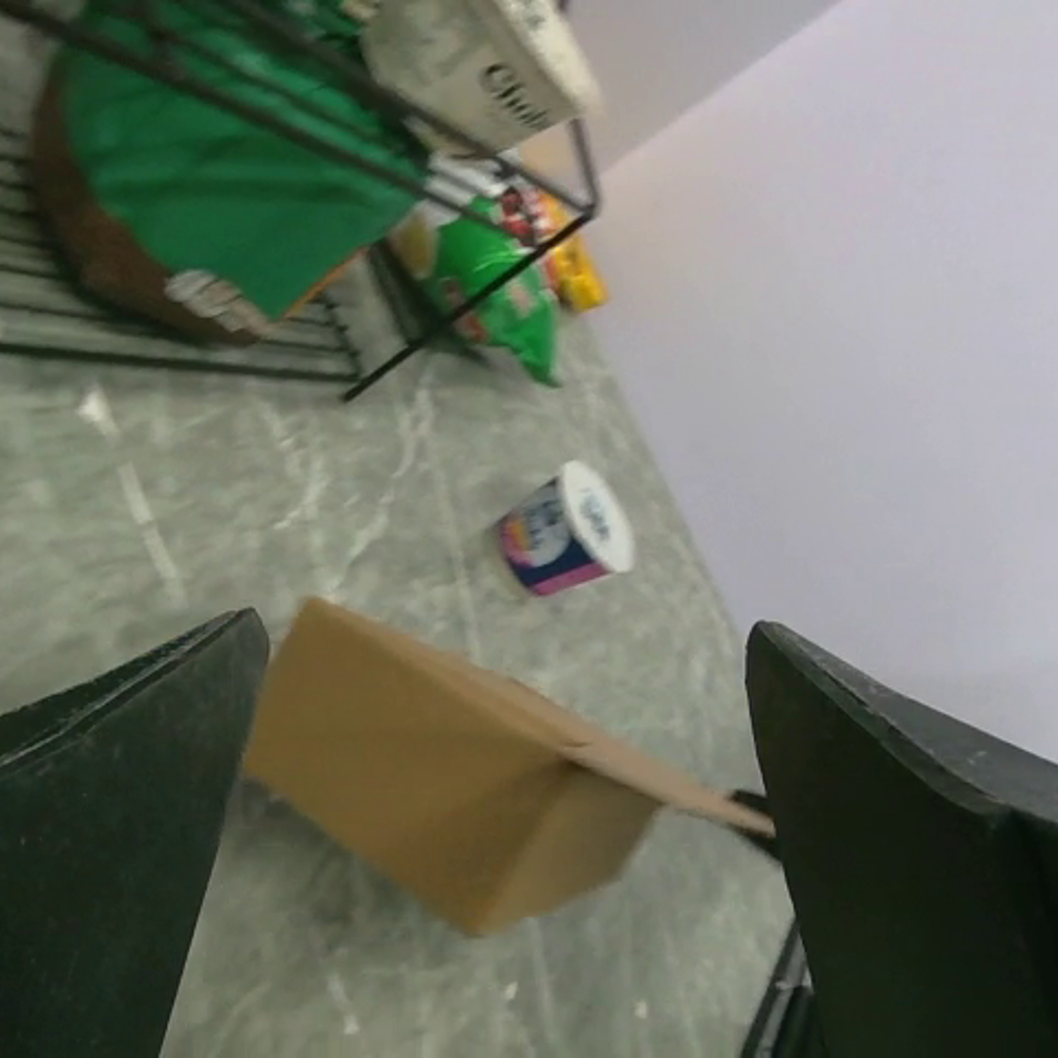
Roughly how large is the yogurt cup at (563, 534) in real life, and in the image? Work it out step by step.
Real span ~ 5.9 cm
Edges: (540, 488), (587, 581)
Span in pixels = sqrt((587 - 540)**2 + (581 - 488)**2) = 104 px
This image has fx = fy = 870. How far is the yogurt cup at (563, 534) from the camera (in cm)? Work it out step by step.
Depth = focal length * real span / span in pixels = 870 * 5.9 / 104 = 49.4 cm
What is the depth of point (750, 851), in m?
0.634
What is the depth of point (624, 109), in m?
0.813
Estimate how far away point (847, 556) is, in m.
0.818
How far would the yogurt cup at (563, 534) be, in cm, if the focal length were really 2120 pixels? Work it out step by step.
Depth = focal length * real span / span in pixels = 2120 * 5.9 / 104 = 120.3 cm
